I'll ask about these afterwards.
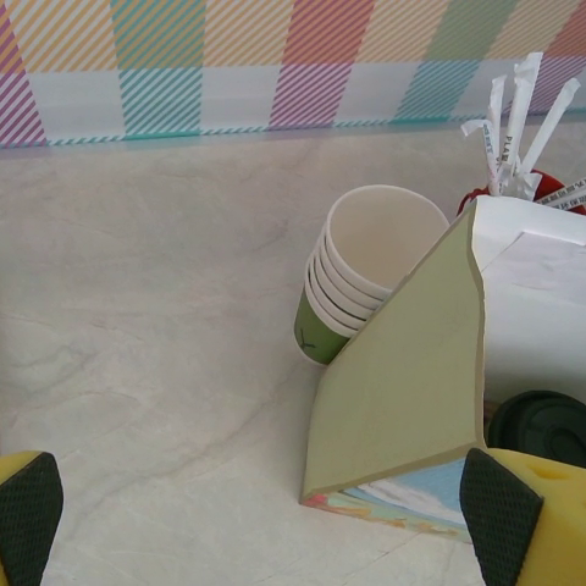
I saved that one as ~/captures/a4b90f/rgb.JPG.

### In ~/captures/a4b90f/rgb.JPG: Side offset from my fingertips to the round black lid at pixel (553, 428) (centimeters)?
19.8cm to the right

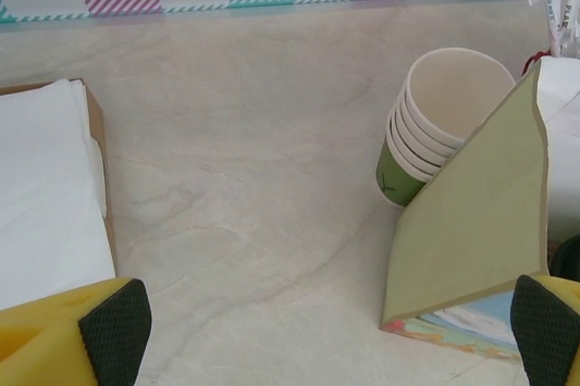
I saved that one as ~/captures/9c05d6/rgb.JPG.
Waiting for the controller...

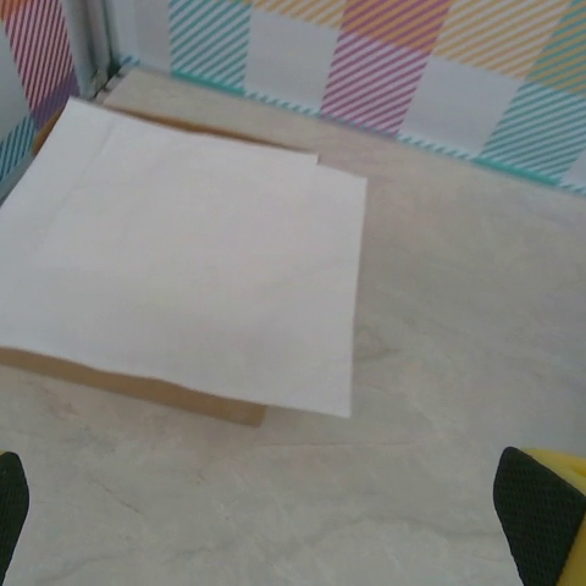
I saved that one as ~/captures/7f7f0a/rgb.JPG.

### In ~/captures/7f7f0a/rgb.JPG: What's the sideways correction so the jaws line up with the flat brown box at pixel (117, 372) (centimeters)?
7.3cm to the left

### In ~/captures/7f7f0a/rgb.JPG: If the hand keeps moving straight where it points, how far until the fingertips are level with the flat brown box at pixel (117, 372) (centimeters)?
13.9cm

